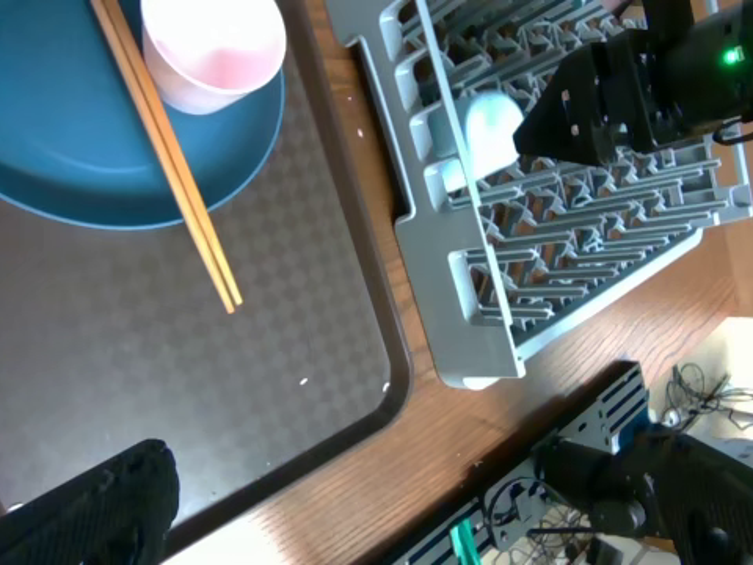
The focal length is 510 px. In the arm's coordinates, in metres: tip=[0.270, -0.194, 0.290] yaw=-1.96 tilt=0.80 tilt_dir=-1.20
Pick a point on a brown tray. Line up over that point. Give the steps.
Brown tray: at (82, 355)
Where the gripper would land: (138, 354)
Error right in the image: about -0.031 m
Error up in the image: about 0.000 m
Image right, in the arm's axes = (cos(yaw), sin(yaw)) = (cos(-1.96), sin(-1.96)) = (-0.379, -0.925)
Image up, in the arm's axes = (-sin(yaw), cos(yaw)) = (0.925, -0.379)
Move = error right * image right + error up * image up = -0.031 * (-0.379, -0.925) + 0.000 * (0.925, -0.379) = (0.012, 0.029) m
Goal = tip + move = (0.270, -0.194) + (0.012, 0.029) = (0.282, -0.165) m
Distance to move = sqrt(0.012^2 + 0.029^2) = 0.031 m
Lined up already (within 0.02 m)? 0.031 >= 0.02, so no
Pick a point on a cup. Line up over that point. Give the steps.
Cup: at (214, 40)
Where the gripper would land: (138, 354)
Error right in the image: about 0.021 m
Error up in the image: about 0.185 m
Image right, in the arm's axes = (cos(yaw), sin(yaw)) = (cos(-1.96), sin(-1.96)) = (-0.379, -0.925)
Image up, in the arm's axes = (-sin(yaw), cos(yaw)) = (0.925, -0.379)
Move = error right * image right + error up * image up = 0.021 * (-0.379, -0.925) + 0.185 * (0.925, -0.379) = (0.163, -0.090) m
Goal = tip + move = (0.270, -0.194) + (0.163, -0.090) = (0.433, -0.284) m
Distance to move = sqrt(0.163^2 + (-0.090)^2) = 0.186 m
Lined up already (within 0.02 m)? 0.186 >= 0.02, so no
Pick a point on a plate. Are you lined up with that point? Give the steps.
Plate: at (19, 102)
Where the gripper would land: (138, 354)
Error right in the image: about -0.069 m
Error up in the image: about 0.150 m
Image right, in the arm's axes = (cos(yaw), sin(yaw)) = (cos(-1.96), sin(-1.96)) = (-0.379, -0.925)
Image up, in the arm's axes = (-sin(yaw), cos(yaw)) = (0.925, -0.379)
Move = error right * image right + error up * image up = -0.069 * (-0.379, -0.925) + 0.150 * (0.925, -0.379) = (0.165, 0.007) m
Goal = tip + move = (0.270, -0.194) + (0.165, 0.007) = (0.435, -0.187) m
Distance to move = sqrt(0.165^2 + 0.007^2) = 0.165 m
Lined up (within 0.02 m)? 0.165 >= 0.02, so no
